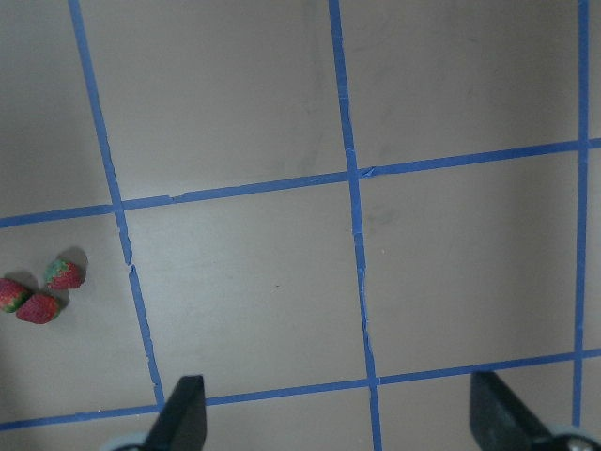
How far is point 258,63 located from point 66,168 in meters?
0.222

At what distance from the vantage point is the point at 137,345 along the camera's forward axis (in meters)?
0.485

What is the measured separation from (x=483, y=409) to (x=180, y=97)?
388 mm

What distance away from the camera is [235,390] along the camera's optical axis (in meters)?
0.500

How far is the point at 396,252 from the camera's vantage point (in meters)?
0.467

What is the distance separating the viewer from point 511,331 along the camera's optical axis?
48.9 cm

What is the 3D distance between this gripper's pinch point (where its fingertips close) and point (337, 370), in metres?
0.353

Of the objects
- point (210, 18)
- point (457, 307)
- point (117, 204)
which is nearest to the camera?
point (210, 18)

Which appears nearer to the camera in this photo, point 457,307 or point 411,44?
point 411,44

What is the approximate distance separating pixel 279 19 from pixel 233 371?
1.229 feet

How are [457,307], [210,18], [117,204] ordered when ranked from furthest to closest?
1. [457,307]
2. [117,204]
3. [210,18]

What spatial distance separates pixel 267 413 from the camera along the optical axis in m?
0.507

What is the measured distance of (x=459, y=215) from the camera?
0.459 m

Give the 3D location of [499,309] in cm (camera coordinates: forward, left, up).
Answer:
(48.3, -21.9, -9.1)

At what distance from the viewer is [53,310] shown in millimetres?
455

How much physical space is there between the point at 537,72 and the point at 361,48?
6.95 inches

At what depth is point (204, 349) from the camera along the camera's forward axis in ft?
1.601

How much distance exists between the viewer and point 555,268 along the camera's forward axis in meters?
0.474

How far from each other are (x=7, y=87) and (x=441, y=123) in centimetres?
42.9

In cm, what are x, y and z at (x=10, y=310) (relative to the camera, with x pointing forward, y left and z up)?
(45.0, 30.2, -8.6)

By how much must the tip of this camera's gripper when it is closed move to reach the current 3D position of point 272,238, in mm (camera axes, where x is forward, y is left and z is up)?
(301, 43, 46)

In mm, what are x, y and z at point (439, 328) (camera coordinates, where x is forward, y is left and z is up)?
(487, -154, -113)

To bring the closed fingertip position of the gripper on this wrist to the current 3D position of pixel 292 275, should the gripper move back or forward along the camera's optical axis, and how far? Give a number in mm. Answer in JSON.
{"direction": "forward", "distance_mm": 310}

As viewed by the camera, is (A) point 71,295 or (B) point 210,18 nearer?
(B) point 210,18

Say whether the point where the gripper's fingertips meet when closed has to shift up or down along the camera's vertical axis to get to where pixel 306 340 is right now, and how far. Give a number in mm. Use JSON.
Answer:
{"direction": "down", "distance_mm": 69}

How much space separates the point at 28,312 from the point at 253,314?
0.229m

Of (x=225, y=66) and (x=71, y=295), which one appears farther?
(x=71, y=295)
